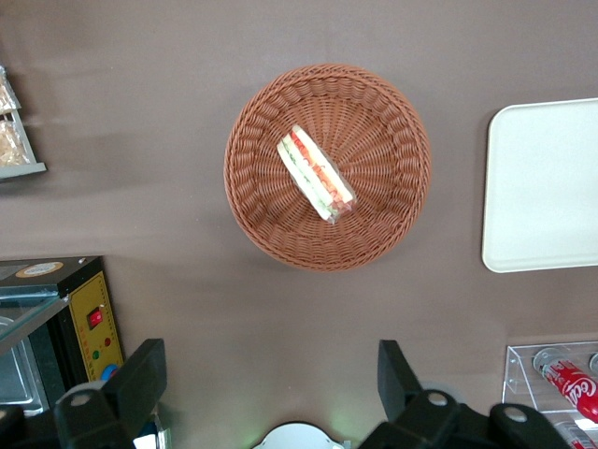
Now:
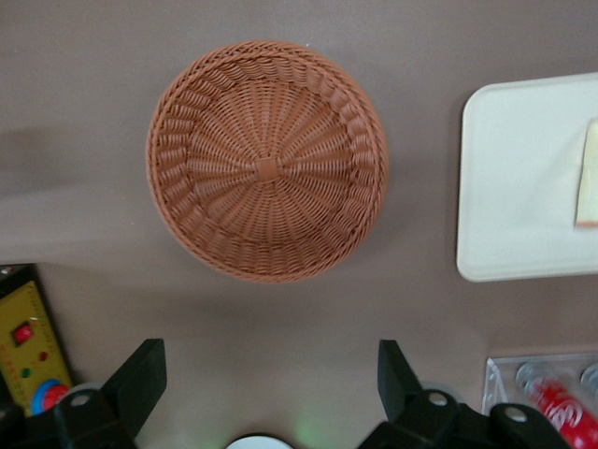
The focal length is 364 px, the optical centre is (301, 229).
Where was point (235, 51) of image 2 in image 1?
[309, 72]
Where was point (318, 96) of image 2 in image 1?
[370, 111]
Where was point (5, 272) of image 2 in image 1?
[80, 262]
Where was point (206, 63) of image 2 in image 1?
[285, 80]
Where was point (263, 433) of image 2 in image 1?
[301, 421]
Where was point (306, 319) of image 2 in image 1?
[347, 308]
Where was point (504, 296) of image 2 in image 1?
[522, 287]
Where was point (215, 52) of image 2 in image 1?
[292, 72]
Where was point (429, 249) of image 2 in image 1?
[458, 244]
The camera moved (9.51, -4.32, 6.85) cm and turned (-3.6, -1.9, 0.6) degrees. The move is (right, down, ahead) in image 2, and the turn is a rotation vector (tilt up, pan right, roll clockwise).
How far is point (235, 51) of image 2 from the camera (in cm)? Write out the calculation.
Match in image 1: (309, 72)
Lens distortion: small
Corrected for the turn = (309, 72) rotated by (3.6, 1.9, -0.6) degrees = (320, 44)
Shift in x = 320 - 235 = 85 px
Pixels from centre = 320 - 301 = 19 px
Depth = (focal length × move right - pixels from centre × move ahead) / shift = (364 × 9.51 - 19 × 6.85) / 85 = (3461.64 - 130.15) / 85 = 3331.49 / 85 = 39.2 cm
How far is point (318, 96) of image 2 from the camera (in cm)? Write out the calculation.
Match in image 1: (370, 111)
Lens distortion: small
Corrected for the turn = (370, 111) rotated by (3.6, 1.9, -0.6) degrees = (383, 83)
Shift in x = 383 - 318 = 65 px
Pixels from centre = 383 - 301 = 82 px
Depth = (focal length × move right - pixels from centre × move ahead) / shift = (364 × 9.51 - 82 × 6.85) / 65 = (3461.64 - 561.7) / 65 = 2899.94 / 65 = 44.6 cm
